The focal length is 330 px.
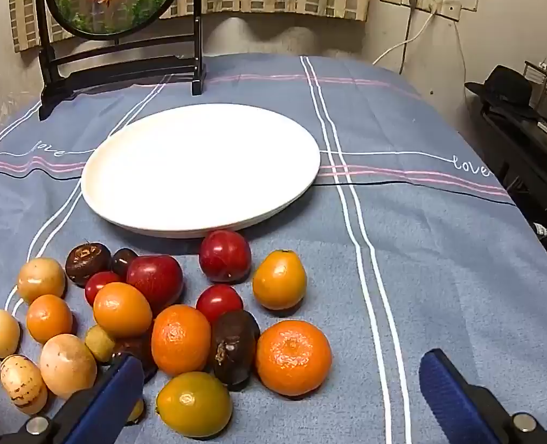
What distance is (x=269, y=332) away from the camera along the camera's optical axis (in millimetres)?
185

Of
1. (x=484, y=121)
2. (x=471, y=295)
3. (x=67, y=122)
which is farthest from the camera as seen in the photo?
(x=484, y=121)

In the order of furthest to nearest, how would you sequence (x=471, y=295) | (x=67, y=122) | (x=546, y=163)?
1. (x=546, y=163)
2. (x=67, y=122)
3. (x=471, y=295)

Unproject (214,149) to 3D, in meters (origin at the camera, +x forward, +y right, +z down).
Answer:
(0.395, -0.071, -0.089)

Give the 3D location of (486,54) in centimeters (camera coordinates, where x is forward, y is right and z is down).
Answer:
(106.7, 88.6, -74.8)

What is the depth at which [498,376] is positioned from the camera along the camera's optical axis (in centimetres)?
18.2

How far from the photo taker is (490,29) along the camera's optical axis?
995mm

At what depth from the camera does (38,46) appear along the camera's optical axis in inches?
40.77

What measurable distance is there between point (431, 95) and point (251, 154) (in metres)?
1.179

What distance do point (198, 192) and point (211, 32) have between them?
105.6 centimetres

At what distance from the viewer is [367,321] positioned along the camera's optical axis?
0.223 meters

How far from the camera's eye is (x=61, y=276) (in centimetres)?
23.1

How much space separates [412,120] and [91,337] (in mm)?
519

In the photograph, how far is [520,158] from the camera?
2.783 ft

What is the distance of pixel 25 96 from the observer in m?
1.039

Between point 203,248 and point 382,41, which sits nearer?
point 203,248

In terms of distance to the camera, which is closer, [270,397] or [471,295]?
[270,397]

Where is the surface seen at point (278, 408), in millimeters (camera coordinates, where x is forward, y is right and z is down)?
(176, 3, 111)

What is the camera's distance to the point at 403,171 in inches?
14.43

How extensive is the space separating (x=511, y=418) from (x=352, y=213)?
26.3cm

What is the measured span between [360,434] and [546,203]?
0.943 m

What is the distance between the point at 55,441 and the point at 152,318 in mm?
167

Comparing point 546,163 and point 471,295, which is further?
point 546,163
